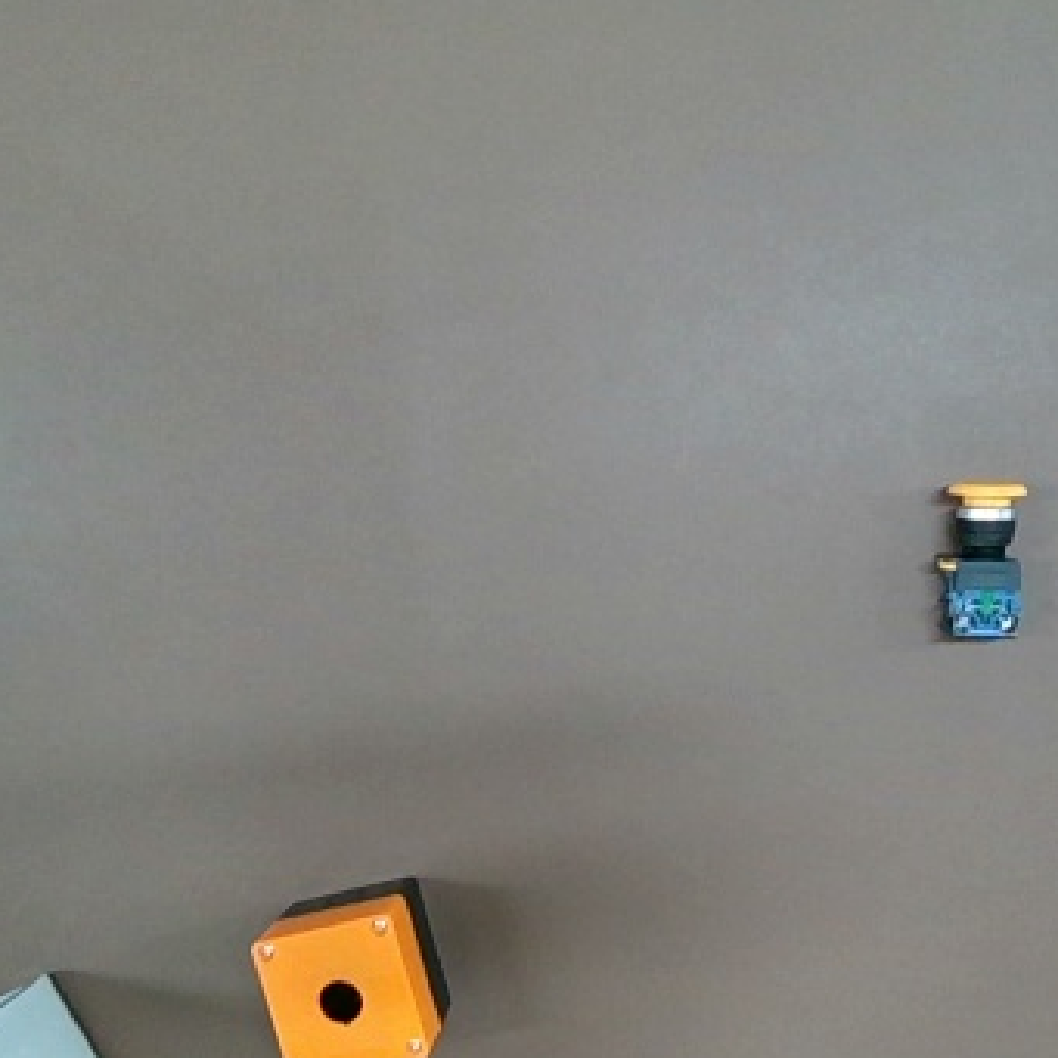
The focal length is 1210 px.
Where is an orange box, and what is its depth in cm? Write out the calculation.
Location: (349, 966)
Edges: (270, 1007), (437, 960)
Size in the image = sqrt((437 - 270)^2 + (1007 - 960)^2) = 173 px
Real size: about 8.4 cm
Distance = focal length * real size / size in the image = 1210 * 8.4 / 173 = 58.8 cm
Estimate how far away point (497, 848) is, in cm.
64.6
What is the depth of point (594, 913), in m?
0.65
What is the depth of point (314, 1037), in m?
0.59
